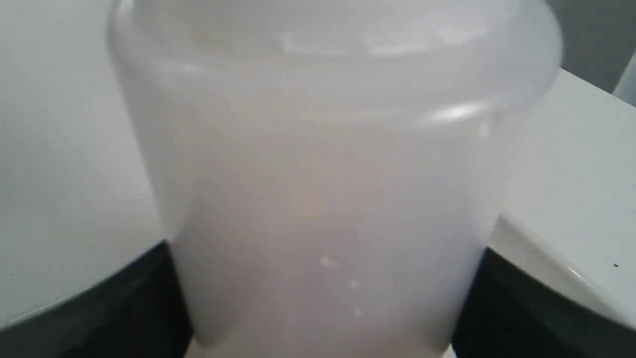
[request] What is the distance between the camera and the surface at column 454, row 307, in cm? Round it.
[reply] 11 centimetres
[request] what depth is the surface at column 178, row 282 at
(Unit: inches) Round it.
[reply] 4 inches
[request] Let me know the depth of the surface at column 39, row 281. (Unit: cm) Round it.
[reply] 20 centimetres
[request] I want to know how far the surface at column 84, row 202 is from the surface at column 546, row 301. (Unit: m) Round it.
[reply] 0.23 metres
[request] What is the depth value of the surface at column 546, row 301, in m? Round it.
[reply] 0.08 metres
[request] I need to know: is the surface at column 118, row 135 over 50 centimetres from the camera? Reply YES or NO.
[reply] NO
